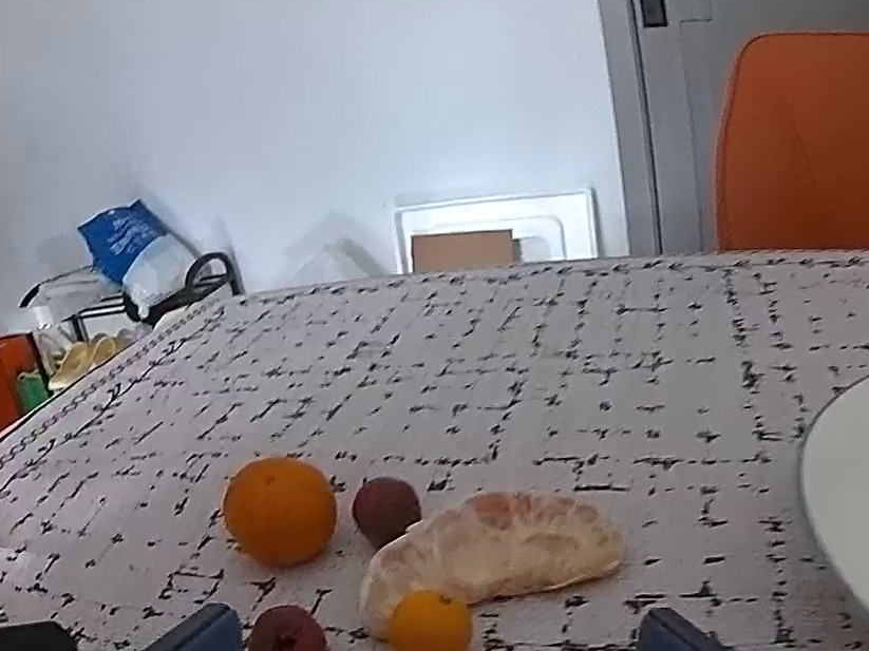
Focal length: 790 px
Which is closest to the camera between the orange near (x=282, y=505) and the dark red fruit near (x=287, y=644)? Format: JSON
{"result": "dark red fruit"}

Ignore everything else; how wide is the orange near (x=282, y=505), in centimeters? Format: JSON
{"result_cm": 4.2}

